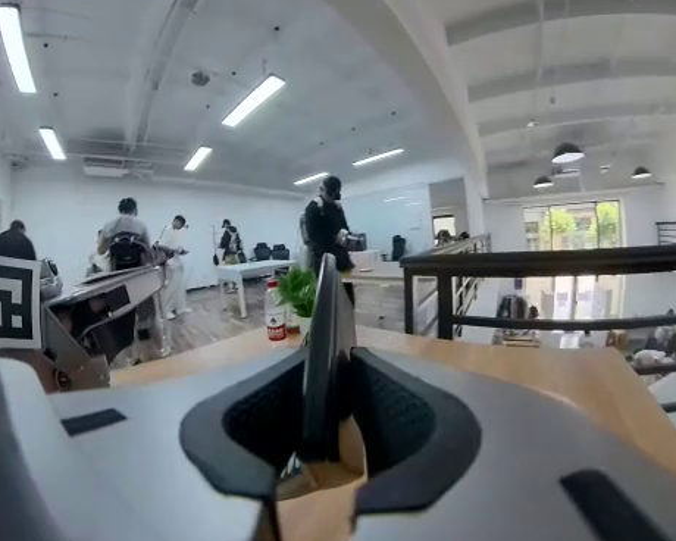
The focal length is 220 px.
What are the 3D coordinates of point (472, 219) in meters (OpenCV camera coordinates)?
(3.279, -1.158, 4.853)

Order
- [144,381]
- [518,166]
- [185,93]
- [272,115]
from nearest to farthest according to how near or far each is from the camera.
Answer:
[144,381]
[185,93]
[272,115]
[518,166]

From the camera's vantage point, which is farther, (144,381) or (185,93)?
(185,93)

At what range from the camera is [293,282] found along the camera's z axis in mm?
736

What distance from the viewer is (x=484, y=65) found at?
7.371ft

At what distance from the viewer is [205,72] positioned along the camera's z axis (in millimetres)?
1516

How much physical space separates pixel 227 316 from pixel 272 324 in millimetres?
3186

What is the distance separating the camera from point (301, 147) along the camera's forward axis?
5.39m

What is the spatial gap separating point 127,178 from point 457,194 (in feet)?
26.13

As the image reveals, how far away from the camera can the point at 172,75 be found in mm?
2008

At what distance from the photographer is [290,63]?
231.8 cm

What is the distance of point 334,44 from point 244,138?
11.003 feet

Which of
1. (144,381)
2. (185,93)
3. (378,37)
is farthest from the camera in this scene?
(185,93)

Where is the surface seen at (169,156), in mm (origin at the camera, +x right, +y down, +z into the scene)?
(-4011, -2590, 4050)

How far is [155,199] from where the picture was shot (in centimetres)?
421.8

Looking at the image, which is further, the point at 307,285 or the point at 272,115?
the point at 272,115

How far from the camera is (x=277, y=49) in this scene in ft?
6.57

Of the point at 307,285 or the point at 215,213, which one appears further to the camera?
the point at 215,213

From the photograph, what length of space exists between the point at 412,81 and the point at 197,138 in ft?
16.88

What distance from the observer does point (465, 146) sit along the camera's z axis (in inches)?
87.83

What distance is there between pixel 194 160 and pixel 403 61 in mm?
4193

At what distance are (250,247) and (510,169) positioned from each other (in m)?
7.83

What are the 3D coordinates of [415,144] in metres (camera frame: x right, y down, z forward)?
(2.039, -3.212, 5.042)
